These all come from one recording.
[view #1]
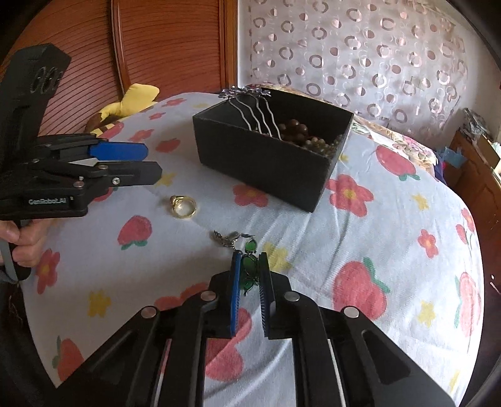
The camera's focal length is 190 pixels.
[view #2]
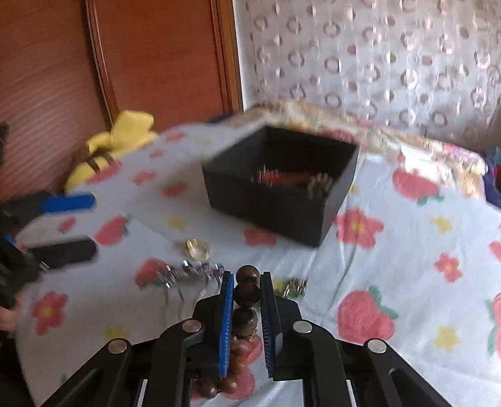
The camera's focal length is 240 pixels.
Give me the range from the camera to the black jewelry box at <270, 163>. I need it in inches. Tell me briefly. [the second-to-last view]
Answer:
5.7 inches or so.
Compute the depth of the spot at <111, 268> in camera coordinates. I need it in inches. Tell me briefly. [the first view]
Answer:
Approximately 4.8 inches.
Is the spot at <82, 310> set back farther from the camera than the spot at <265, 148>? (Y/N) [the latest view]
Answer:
N.
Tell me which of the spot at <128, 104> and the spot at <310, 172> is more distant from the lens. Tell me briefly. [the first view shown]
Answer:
Looks like the spot at <128, 104>.
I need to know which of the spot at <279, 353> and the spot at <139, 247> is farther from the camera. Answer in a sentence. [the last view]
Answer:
That would be the spot at <139, 247>.
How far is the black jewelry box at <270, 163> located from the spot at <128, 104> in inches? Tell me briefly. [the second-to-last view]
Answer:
Best guess: 25.7 inches.
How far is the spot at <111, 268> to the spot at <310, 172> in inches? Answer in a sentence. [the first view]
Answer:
It comes to 6.7 inches.
